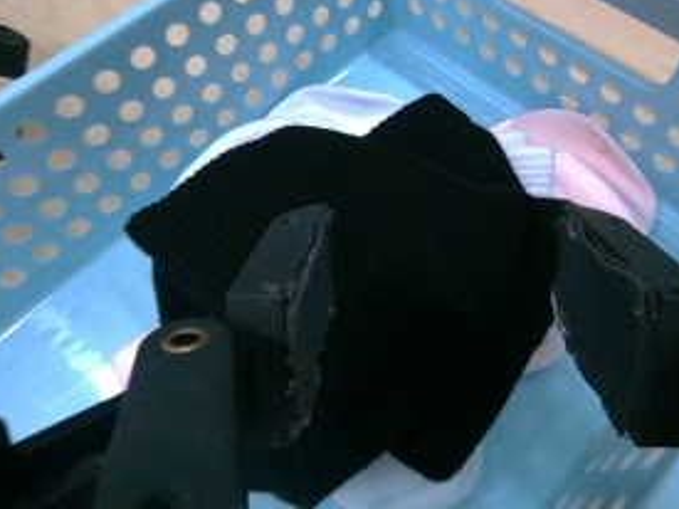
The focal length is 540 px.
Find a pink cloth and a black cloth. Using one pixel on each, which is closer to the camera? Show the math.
Pink cloth: at (598, 181), depth ≈ 21.3 cm
Black cloth: at (443, 231), depth ≈ 15.3 cm
Compare the depths: 15.3 < 21.3
Closer to the camera: black cloth
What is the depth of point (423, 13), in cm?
25.7
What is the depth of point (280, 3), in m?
0.220
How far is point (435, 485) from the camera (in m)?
0.162
